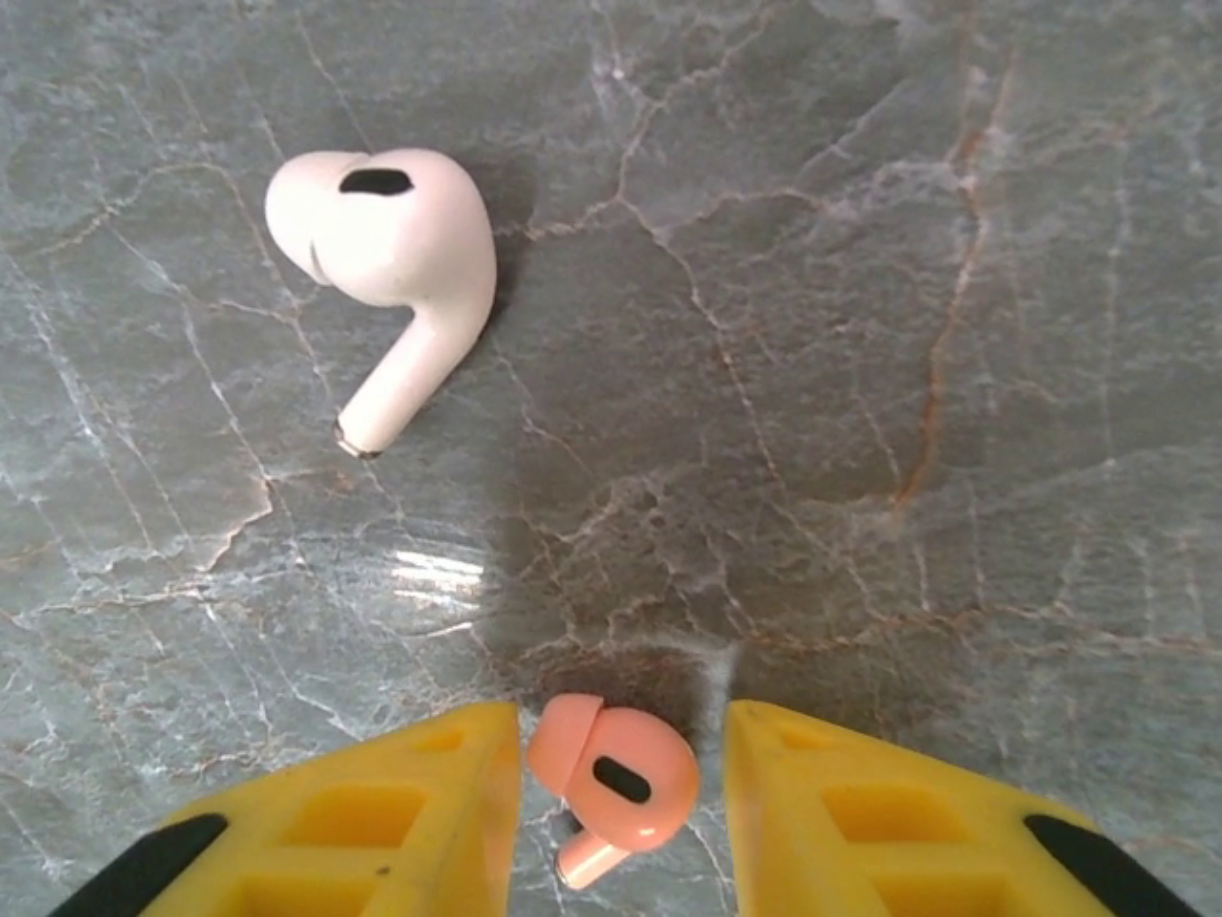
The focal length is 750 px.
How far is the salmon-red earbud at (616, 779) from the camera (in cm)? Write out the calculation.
True span ≈ 1.8 cm
Edge pixels: (594, 696), (636, 850)
Span in pixels = sqrt((636 - 594)^2 + (850 - 696)^2) = 160 px
Distance = focal length * true span / span in pixels = 750 * 1.8 / 160 = 8.4 cm
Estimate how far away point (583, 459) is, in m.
0.085
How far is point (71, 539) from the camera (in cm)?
10.4
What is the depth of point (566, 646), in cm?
9.5
